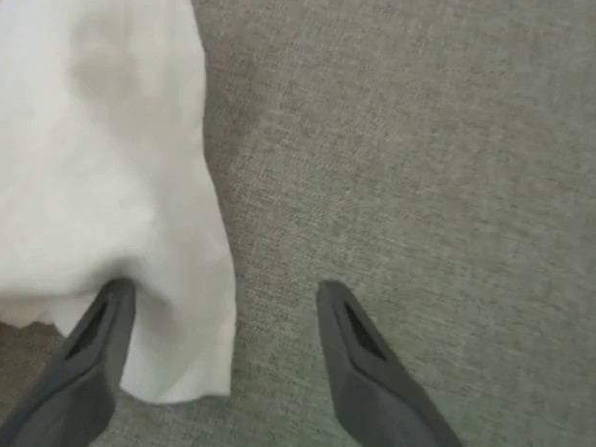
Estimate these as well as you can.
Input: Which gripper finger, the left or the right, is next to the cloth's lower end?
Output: The left finger
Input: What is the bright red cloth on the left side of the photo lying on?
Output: The cloth on the left is white, not red, and it lies on a grey fabric surface.
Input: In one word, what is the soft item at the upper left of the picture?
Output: Cloth
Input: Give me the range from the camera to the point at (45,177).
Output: 3.5 in
